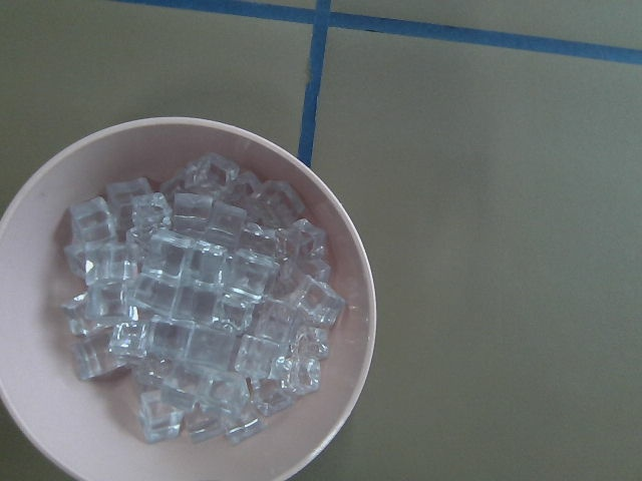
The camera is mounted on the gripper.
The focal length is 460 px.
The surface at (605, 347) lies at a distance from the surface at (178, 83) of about 36 cm.
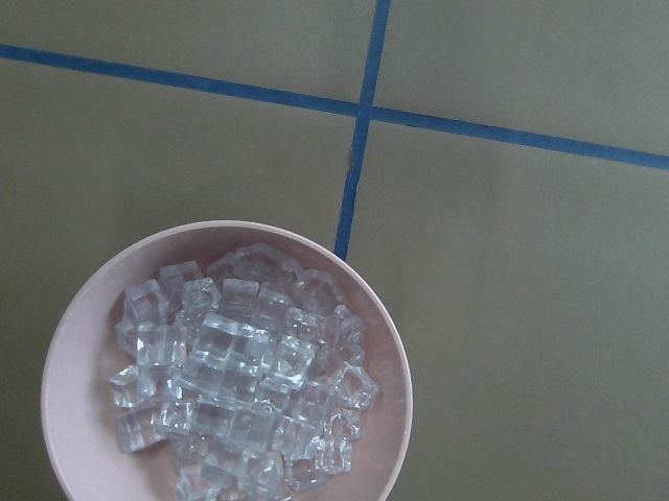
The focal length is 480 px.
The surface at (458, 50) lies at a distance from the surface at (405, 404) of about 25 cm.
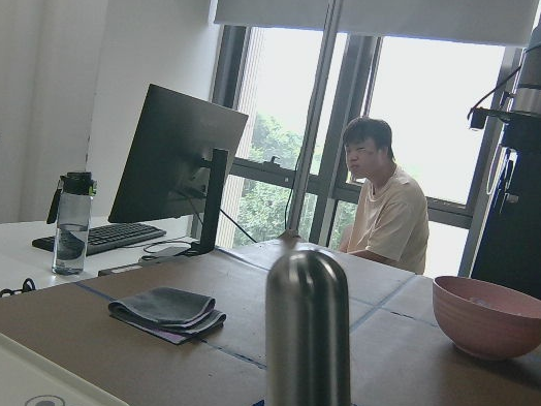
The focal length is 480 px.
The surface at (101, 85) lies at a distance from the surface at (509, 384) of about 213 cm.
